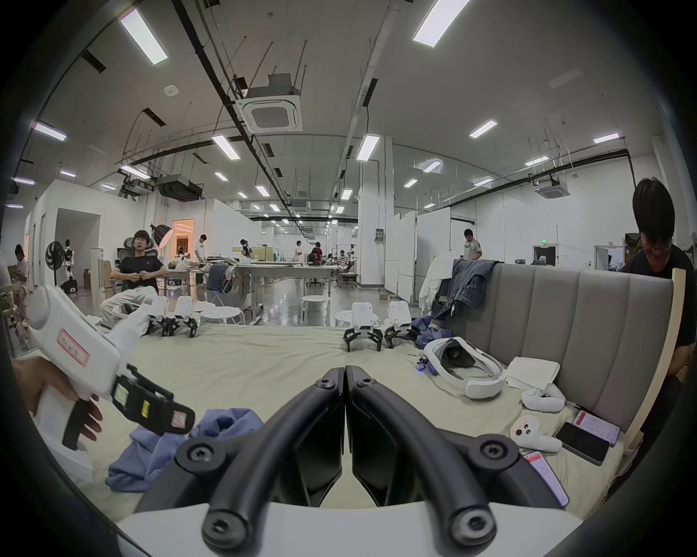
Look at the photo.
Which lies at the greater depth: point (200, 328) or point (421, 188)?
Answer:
point (421, 188)
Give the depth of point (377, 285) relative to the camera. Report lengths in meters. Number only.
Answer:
6.2
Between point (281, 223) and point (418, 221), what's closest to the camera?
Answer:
point (418, 221)
